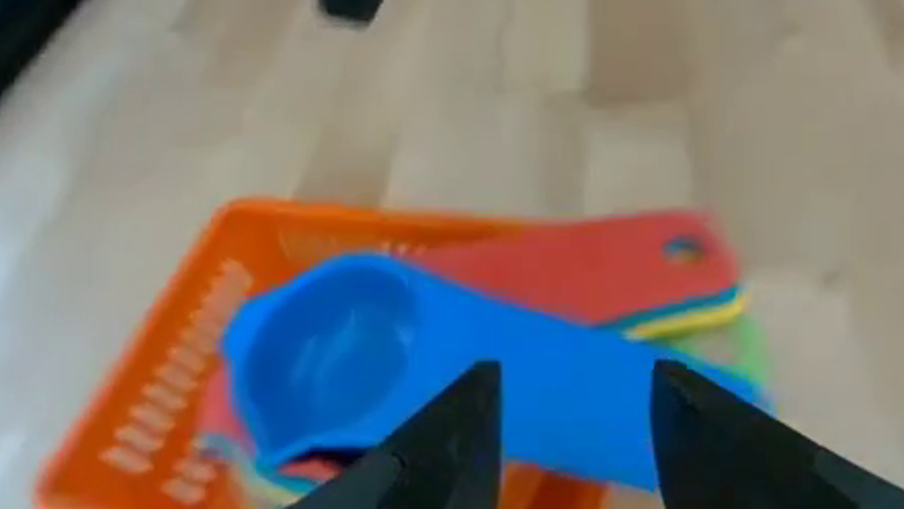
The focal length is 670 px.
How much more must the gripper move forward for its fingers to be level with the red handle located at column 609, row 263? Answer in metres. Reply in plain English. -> In the gripper's forward direction, the gap from the tips to the red handle located at column 609, row 263 measures 0.063 metres.
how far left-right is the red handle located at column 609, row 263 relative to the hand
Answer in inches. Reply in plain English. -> The lateral move that lines the hand up with the red handle located at column 609, row 263 is 0.6 inches to the right.
